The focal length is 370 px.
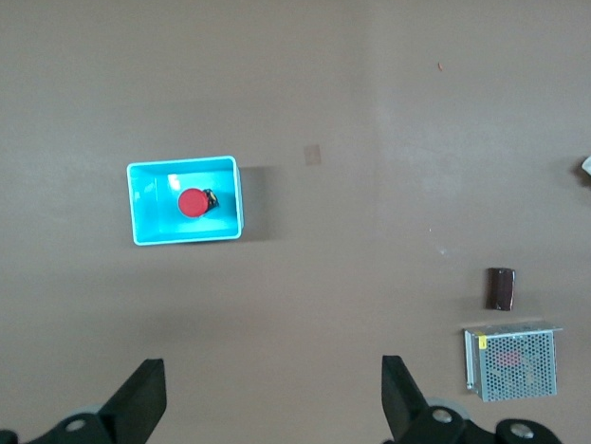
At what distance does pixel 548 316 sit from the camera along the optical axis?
553mm

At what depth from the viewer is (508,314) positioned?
55.4 centimetres

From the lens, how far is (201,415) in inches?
22.24

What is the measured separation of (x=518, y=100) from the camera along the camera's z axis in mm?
540

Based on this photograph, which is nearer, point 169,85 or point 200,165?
point 200,165

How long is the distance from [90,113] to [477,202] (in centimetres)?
59.3

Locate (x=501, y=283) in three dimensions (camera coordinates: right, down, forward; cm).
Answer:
(30.4, 9.0, 53.5)

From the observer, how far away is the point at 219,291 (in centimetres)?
55.7

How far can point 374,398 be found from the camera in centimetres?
56.1

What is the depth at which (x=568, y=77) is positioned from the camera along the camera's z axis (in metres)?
0.538

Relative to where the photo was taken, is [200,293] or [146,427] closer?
[146,427]

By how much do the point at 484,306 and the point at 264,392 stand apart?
14.26 inches

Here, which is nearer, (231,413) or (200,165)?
(200,165)

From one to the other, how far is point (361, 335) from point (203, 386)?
0.843 ft

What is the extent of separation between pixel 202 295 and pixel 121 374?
17.8 centimetres

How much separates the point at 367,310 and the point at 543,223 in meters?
0.296

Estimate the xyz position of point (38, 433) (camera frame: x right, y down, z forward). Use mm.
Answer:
(-401, 329, 568)

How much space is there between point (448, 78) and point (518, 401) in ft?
1.662

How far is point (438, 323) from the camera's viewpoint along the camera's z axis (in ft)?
1.822

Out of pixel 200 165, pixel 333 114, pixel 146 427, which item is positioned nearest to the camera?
pixel 146 427

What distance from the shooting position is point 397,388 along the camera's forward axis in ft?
0.407

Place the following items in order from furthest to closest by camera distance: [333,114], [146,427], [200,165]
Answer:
[333,114] > [200,165] > [146,427]

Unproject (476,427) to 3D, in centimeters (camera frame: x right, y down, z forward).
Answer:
(5.3, 6.0, 10.5)
